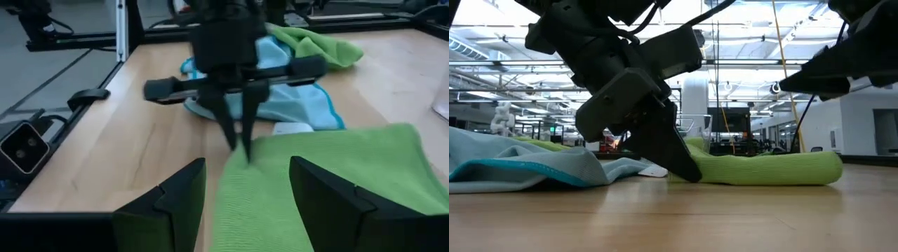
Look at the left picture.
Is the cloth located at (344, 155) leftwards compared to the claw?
No
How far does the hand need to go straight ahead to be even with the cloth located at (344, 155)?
About 123 millimetres
